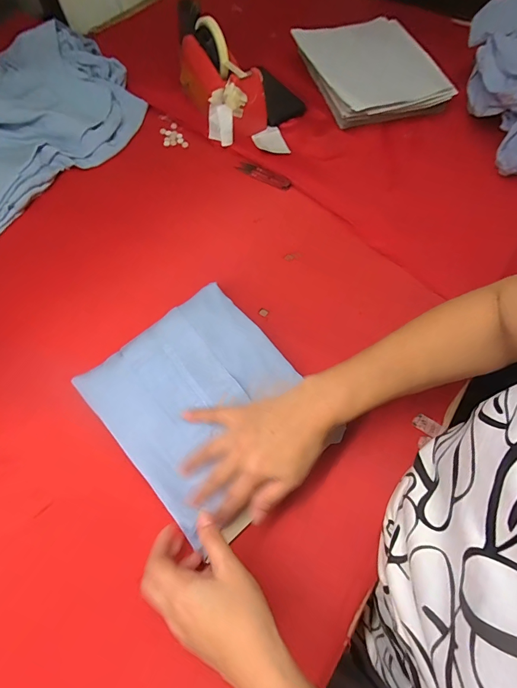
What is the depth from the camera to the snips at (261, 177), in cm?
58.0
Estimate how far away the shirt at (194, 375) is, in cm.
39.4
